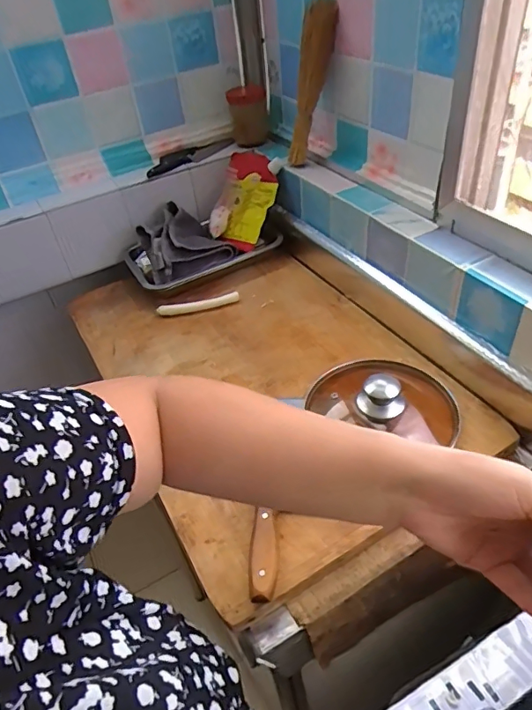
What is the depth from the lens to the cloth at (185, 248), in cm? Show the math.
Edges: (153, 282), (236, 250)
Physical span across the line of sight ≈ 17.5 cm
Span in the image = √((236 - 153)² + (282 - 250)²) = 89 px
Focal length ≈ 510 px
Distance = focal length · physical span / span in the image = 510 · 17.5 / 89 = 100.3 cm
